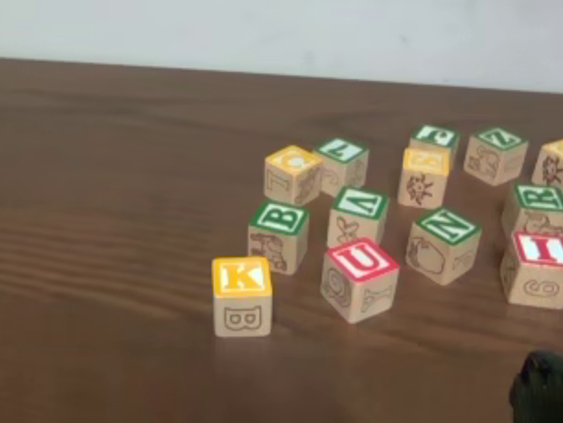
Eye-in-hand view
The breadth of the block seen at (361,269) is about 1.7in.
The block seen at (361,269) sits 12.6in from the camera.
